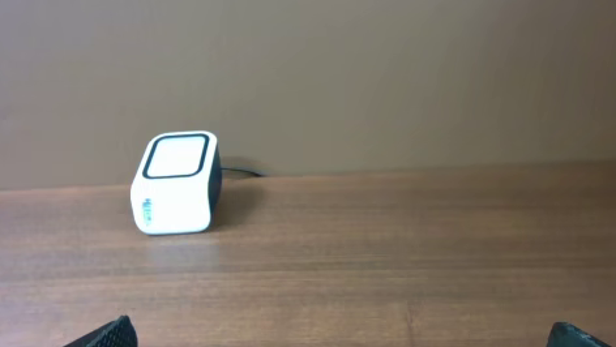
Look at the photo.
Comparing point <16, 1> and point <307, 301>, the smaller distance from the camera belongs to point <307, 301>.
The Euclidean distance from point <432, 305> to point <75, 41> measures fifty-five centimetres.
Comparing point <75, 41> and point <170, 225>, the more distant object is point <75, 41>.
